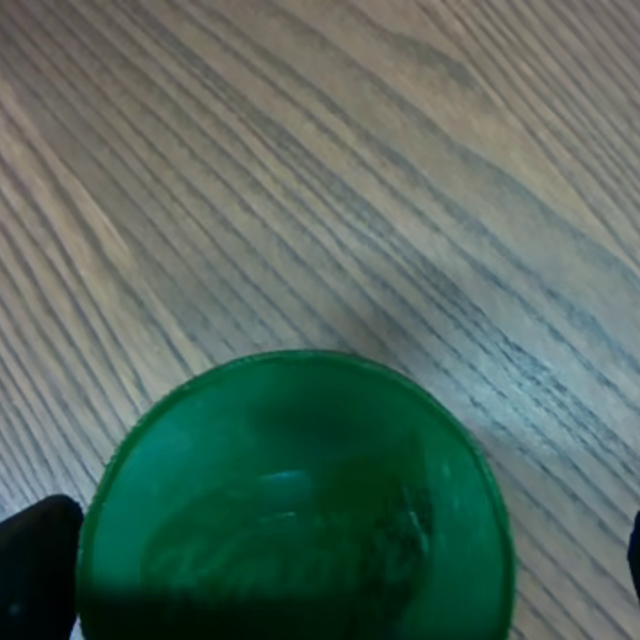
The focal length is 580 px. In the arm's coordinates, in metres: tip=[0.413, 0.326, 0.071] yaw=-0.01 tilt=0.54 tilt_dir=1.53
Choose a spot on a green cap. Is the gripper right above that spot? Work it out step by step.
Green cap: pixel (294, 521)
Going straight down, the gripper lands at: (361, 529)
Gap right in the picture ≈ -0.010 m
Gap up in the picture ≈ 0.004 m
Picture right, in the arm's axes = (cos(yaw), sin(yaw)) = (cos(-0.01), sin(-0.01)) = (1.000, -0.010)
Picture up, in the arm's axes = (-sin(yaw), cos(yaw)) = (0.010, 1.000)
Move = gap right × picture right + gap up × picture up = -0.010 × (1.000, -0.010) + 0.004 × (0.010, 1.000) = (-0.010, 0.004) m
Target = tip + move = (0.413, 0.326) + (-0.010, 0.004) = (0.403, 0.330) m
Length of the move = √((-0.010)² + 0.004²) = 0.011 m
Lined up (within 0.02 m)? 0.011 < 0.02, so yes
